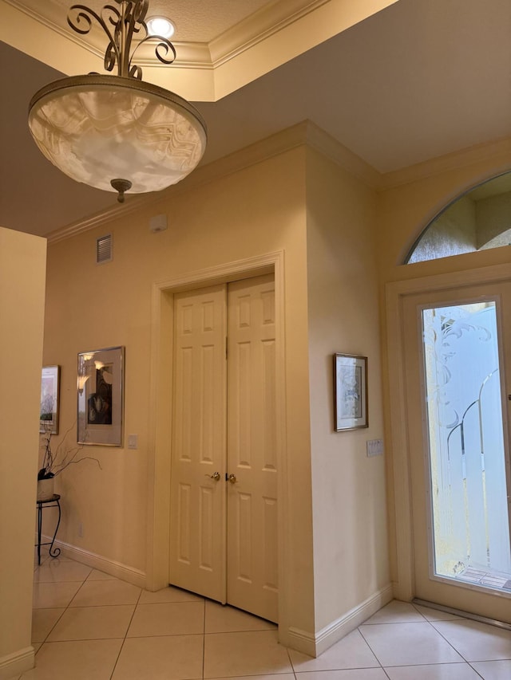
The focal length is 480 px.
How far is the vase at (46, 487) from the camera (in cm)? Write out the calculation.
Edge pixels: (45, 478), (45, 500)
True size: about 18.5 cm
Size in pixels = 500 - 478 = 22 px
Depth = focal length * true size / size in pixels = 480 * 18.5 / 22 = 403.6 cm
